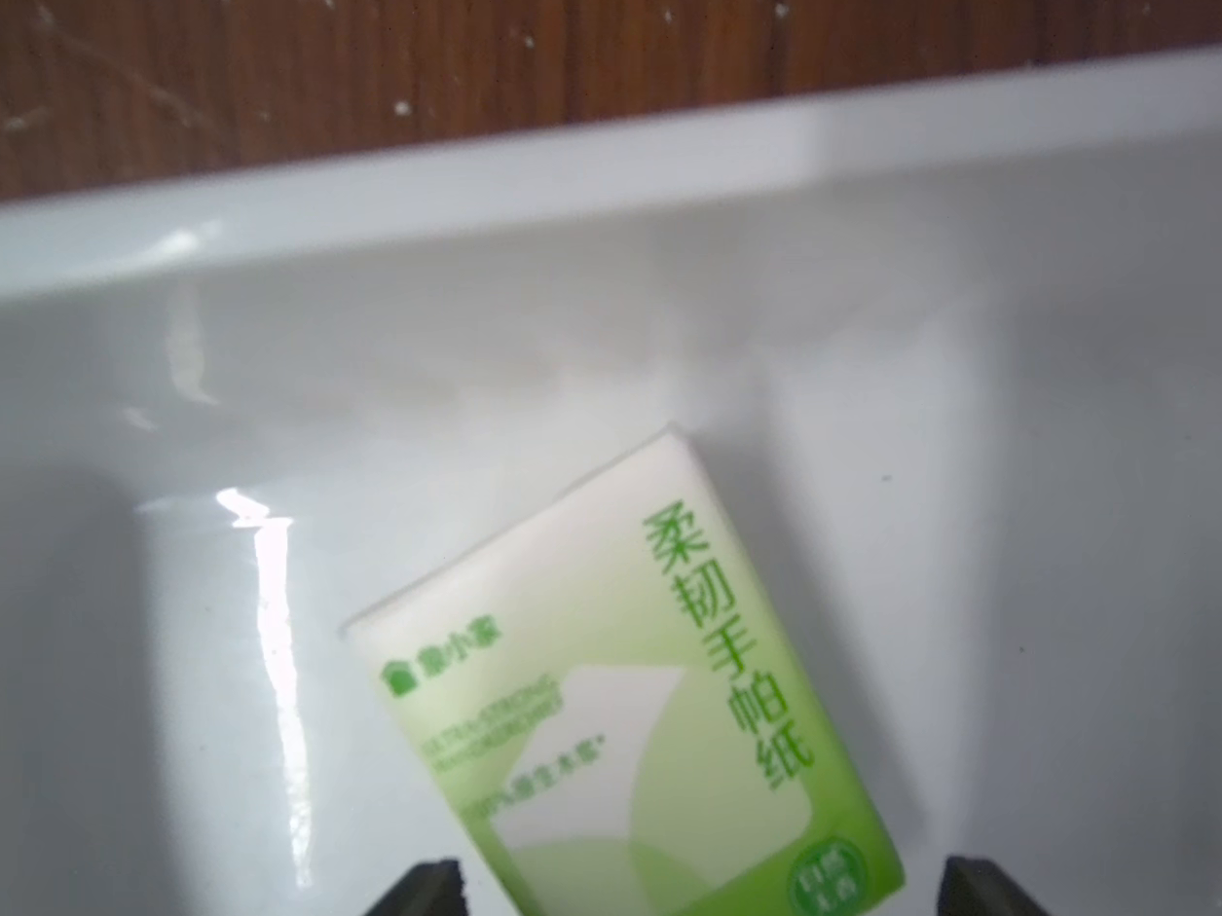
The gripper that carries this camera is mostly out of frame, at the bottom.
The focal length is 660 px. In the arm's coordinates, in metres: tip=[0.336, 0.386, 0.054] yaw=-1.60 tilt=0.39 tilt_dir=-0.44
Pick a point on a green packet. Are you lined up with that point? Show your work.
Green packet: at (642, 741)
Where the gripper would land: (696, 908)
Error right in the picture ≈ -0.009 m
Error up in the picture ≈ 0.027 m
Picture right, in the arm's axes = (cos(yaw), sin(yaw)) = (cos(-1.60), sin(-1.60)) = (-0.029, -1.000)
Picture up, in the arm's axes = (-sin(yaw), cos(yaw)) = (1.000, -0.029)
Move = error right × picture right + error up × picture up = -0.009 × (-0.029, -1.000) + 0.027 × (1.000, -0.029) = (0.027, 0.008) m
Goal = tip + move = (0.336, 0.386) + (0.027, 0.008) = (0.363, 0.394) m
Distance to move = √(0.027² + 0.008²) = 0.028 m
Lined up (within 0.02 m)? 0.028 ≥ 0.02, so no
